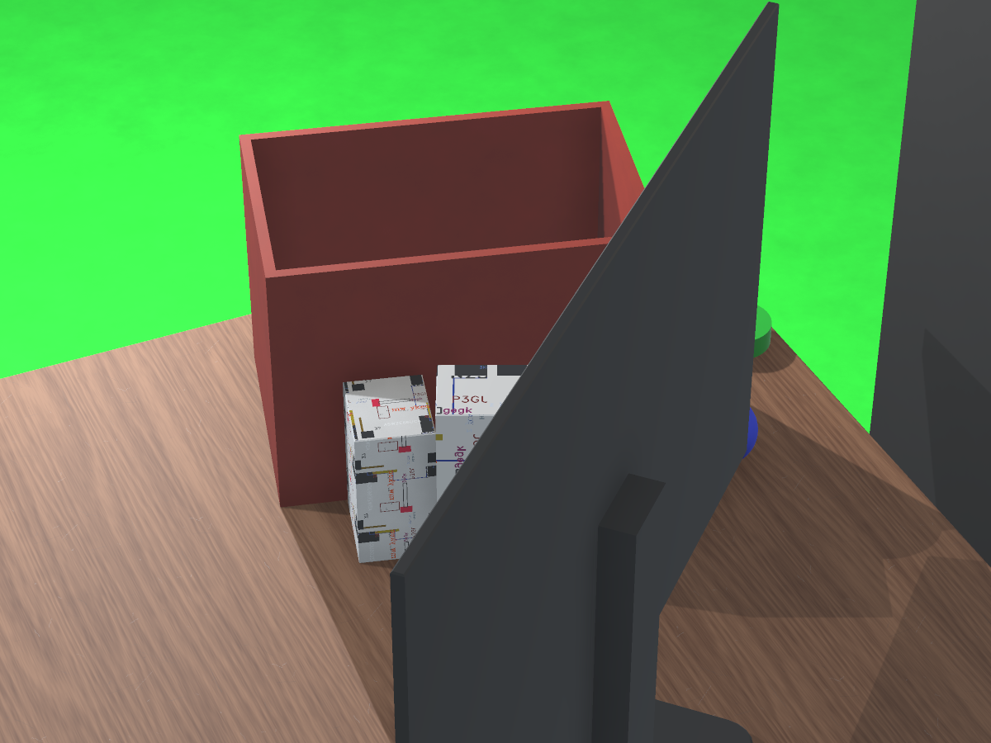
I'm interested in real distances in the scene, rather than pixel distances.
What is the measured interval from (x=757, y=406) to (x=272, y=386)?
0.421m

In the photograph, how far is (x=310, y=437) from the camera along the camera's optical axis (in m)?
2.044

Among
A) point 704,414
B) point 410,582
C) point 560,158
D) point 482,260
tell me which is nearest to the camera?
point 410,582

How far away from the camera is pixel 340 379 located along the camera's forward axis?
2.016 metres

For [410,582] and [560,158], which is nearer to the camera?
[410,582]

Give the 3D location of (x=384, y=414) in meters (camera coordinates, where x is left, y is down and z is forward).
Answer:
(0.083, 0.032, 1.980)

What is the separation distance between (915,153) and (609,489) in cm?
95.3

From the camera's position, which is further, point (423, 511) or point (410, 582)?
point (423, 511)

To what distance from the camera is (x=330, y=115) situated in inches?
146.90

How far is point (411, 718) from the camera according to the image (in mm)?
1374

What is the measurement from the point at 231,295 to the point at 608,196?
1.307 m

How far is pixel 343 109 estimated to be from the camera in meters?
3.744

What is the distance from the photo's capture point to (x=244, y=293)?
133.36 inches

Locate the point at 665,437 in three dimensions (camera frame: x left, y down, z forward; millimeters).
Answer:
(-112, 44, 1748)

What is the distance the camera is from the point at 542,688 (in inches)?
63.19

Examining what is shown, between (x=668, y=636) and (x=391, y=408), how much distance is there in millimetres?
268

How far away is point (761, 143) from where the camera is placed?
5.940ft

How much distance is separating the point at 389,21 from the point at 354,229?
1821 mm

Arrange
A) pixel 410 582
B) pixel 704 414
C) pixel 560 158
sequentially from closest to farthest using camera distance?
pixel 410 582, pixel 704 414, pixel 560 158

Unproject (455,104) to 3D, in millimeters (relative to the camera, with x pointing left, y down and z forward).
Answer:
(57, -378, 3754)

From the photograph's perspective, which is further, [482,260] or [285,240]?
[285,240]

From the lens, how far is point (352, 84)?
379.7 centimetres

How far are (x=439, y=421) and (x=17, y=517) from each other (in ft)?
1.208
